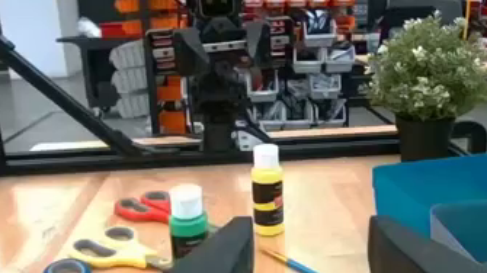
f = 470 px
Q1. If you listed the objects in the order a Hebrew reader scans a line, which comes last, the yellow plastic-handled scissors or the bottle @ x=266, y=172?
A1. The yellow plastic-handled scissors

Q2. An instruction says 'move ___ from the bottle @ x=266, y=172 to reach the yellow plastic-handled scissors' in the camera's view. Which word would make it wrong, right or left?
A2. Right

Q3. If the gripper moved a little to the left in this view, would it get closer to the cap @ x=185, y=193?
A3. Yes

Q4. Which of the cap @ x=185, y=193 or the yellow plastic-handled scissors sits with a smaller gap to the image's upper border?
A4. The cap

